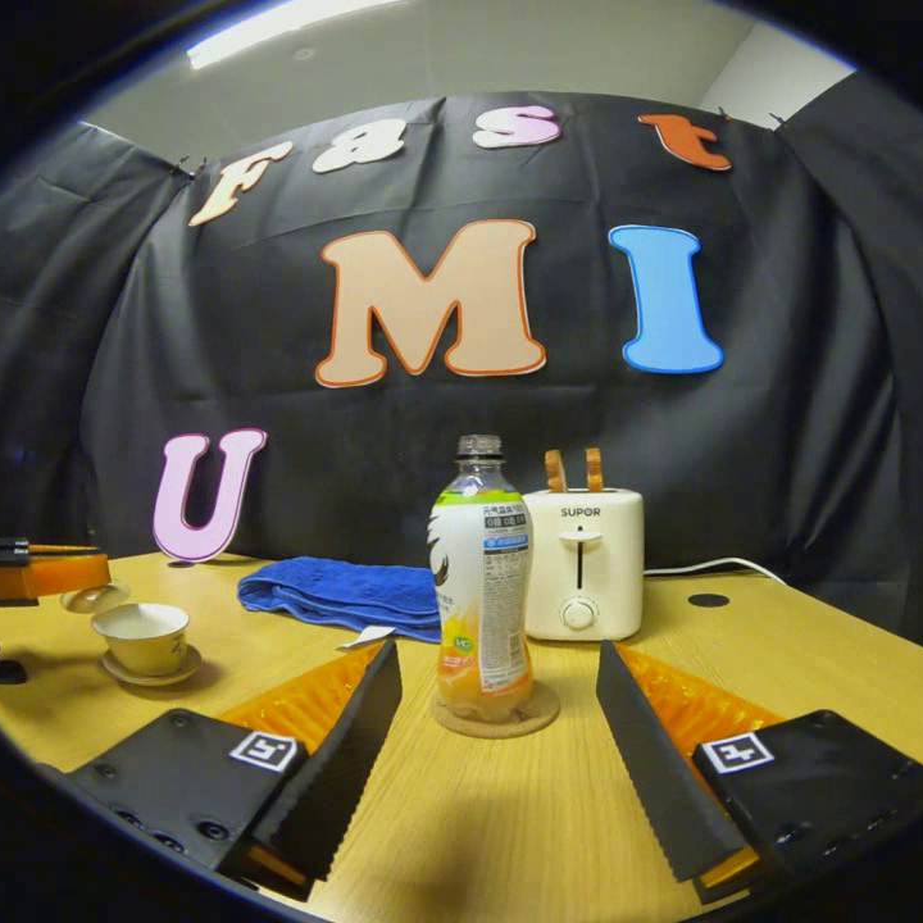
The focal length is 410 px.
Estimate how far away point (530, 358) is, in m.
0.634
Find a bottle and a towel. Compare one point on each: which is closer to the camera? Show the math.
Bottle: pixel (482, 517), depth ≈ 22.8 cm
Towel: pixel (345, 594), depth ≈ 48.0 cm
Comparison: 22.8 < 48.0
Closer to the camera: bottle
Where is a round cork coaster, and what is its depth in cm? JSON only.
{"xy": [539, 709], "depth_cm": 26.0}
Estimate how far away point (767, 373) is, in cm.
58.4
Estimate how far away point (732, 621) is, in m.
0.412
